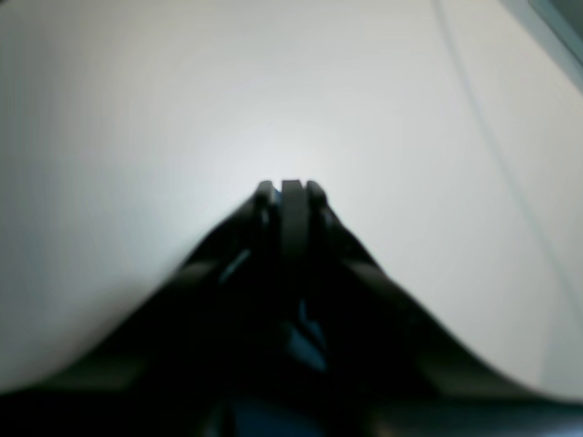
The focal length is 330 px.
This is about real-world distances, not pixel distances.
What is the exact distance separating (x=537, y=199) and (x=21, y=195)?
42.8cm

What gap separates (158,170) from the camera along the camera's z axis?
19.7 cm

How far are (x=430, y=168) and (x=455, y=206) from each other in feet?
0.130

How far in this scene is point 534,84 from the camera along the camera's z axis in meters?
0.414

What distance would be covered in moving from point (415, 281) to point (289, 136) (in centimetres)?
14.2

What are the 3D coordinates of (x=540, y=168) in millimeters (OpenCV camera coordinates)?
(269, -54, 362)

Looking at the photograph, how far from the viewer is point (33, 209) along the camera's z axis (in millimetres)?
165

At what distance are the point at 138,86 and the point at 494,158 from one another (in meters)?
0.324

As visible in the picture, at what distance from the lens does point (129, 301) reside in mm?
170

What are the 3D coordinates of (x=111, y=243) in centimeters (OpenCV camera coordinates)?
(-9.7, 1.3, 17.5)

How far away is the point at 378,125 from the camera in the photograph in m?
0.283

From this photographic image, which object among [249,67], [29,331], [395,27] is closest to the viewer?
[29,331]

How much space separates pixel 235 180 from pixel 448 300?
18.4 cm

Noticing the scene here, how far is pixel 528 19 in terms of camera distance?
0.460 m

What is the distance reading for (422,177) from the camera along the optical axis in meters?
0.285

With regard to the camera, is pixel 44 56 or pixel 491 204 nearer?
pixel 44 56

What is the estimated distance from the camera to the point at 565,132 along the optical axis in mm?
409

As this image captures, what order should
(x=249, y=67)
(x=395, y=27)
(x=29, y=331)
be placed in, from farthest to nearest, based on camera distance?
1. (x=395, y=27)
2. (x=249, y=67)
3. (x=29, y=331)

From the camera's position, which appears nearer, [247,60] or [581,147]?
[247,60]

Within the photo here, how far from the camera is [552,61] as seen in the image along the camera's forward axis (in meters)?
0.454

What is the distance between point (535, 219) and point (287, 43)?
0.289 metres

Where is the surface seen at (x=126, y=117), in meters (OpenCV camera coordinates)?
(-0.101, -0.062, 0.198)

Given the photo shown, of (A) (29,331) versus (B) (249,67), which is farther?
(B) (249,67)
